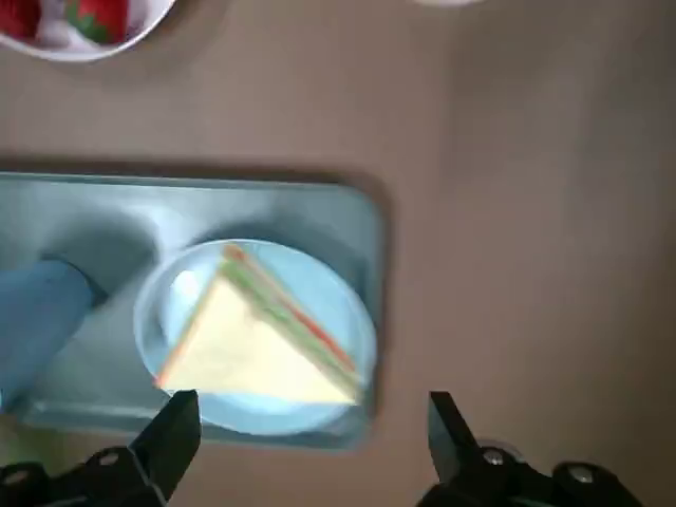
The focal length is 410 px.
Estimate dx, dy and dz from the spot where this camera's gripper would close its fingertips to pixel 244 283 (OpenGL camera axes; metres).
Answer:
(-0.053, 0.036, -0.108)

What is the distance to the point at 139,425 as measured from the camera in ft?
1.275

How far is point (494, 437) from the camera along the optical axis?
378 millimetres

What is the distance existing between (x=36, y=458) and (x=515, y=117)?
1.852 ft

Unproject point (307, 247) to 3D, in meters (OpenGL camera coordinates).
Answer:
(-0.023, 0.006, -0.305)

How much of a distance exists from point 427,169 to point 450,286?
0.094 metres

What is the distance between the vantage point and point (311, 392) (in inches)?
11.72

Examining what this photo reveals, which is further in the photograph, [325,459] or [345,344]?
[325,459]

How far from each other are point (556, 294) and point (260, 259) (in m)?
0.225

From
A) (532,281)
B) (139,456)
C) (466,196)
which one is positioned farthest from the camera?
(532,281)

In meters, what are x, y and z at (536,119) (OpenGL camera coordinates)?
(0.127, 0.087, -0.262)

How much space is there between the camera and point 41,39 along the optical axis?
0.254m

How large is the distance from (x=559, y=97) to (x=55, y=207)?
0.363 m

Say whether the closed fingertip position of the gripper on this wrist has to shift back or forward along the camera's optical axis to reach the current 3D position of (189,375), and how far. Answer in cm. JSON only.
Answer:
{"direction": "forward", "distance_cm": 12.7}

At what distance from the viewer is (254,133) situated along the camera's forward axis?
27.7cm

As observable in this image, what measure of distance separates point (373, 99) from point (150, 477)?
235 millimetres

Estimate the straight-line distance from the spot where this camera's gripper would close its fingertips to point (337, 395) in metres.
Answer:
0.153

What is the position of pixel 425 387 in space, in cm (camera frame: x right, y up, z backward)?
(7.5, -11.6, -35.9)

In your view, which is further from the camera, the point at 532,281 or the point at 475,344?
the point at 475,344

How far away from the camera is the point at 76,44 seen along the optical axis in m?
0.251

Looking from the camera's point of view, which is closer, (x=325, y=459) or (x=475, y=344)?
(x=475, y=344)

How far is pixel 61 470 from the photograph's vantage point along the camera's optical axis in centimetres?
44.3

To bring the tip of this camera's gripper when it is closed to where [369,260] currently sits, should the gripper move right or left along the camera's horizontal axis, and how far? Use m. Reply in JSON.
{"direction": "right", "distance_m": 0.031}

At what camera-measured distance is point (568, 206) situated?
11.16 inches

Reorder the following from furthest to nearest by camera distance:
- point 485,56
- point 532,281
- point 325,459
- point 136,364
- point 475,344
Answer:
point 325,459 → point 136,364 → point 475,344 → point 532,281 → point 485,56

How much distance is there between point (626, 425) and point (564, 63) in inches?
12.40

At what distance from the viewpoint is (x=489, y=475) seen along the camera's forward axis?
93mm
